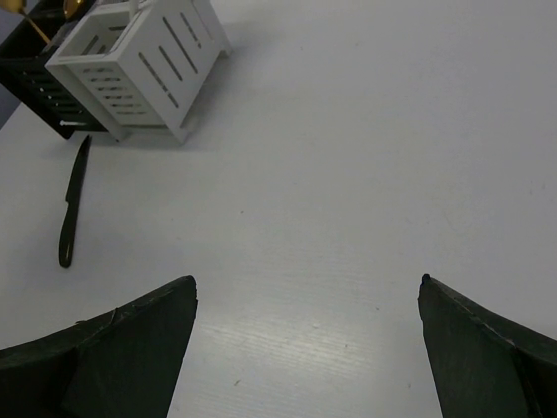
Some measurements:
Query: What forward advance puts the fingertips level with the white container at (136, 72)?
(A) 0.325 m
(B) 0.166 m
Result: A
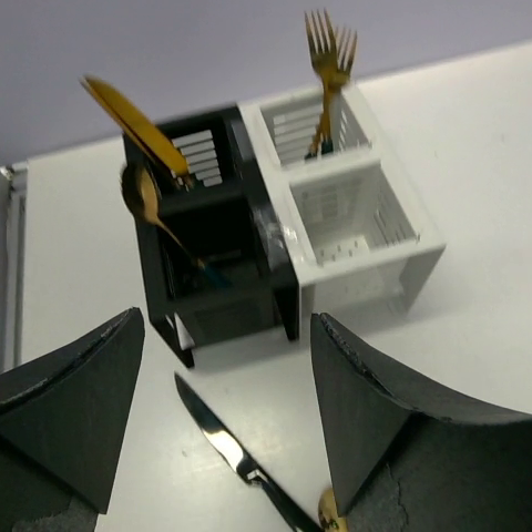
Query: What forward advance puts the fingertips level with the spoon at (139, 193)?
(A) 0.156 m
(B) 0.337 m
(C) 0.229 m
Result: A
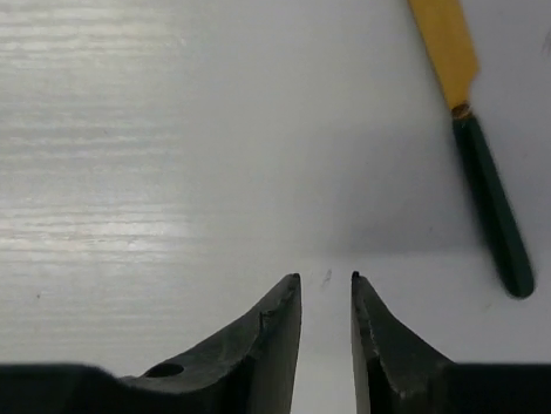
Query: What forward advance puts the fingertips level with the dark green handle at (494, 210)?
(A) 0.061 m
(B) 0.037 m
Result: B
